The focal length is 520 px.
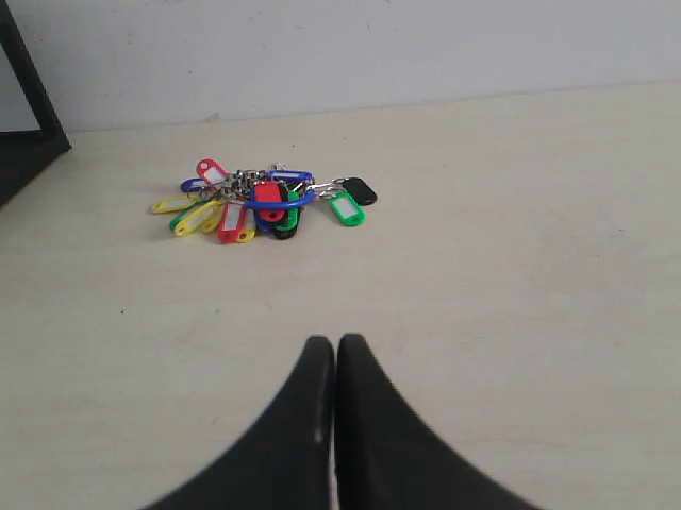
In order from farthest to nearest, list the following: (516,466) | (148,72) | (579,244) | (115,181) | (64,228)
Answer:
(148,72) → (115,181) → (64,228) → (579,244) → (516,466)

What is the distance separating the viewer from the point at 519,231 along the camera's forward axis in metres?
0.43

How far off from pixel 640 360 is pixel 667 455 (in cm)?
6.2

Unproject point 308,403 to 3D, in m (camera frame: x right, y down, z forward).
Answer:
(-0.005, 0.028, 0.086)

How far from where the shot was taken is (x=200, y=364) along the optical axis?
1.148 feet

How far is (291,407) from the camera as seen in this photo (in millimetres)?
84

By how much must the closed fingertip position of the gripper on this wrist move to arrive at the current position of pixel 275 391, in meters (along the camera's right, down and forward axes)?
(-0.039, 0.066, 0.205)

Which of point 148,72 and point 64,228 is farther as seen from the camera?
point 148,72

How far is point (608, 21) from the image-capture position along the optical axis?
581 mm

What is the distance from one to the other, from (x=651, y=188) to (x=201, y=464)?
1.358 feet

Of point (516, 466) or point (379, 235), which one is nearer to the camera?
point (516, 466)

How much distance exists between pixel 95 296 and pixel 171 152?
0.814ft

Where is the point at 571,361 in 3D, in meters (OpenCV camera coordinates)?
(0.141, 0.078, 0.320)

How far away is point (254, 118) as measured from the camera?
674 millimetres

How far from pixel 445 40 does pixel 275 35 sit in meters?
0.20

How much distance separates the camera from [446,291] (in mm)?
380

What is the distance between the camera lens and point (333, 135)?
60.9 cm

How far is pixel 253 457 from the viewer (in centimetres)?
7.0

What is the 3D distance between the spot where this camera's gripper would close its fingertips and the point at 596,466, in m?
0.21

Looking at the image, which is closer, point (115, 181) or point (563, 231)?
point (563, 231)

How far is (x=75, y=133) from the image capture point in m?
0.70

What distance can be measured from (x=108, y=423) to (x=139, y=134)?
44.4cm

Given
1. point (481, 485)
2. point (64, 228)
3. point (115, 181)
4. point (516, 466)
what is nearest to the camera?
point (481, 485)

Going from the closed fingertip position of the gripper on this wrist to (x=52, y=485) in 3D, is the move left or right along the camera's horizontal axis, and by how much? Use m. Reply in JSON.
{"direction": "left", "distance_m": 0.158}

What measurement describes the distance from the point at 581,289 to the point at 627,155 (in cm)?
20.3

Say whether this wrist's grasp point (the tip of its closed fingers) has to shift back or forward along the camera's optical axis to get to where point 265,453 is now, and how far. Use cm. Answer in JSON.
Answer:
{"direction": "back", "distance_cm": 4.9}

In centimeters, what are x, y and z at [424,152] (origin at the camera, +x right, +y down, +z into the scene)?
(8.9, -8.5, 55.1)
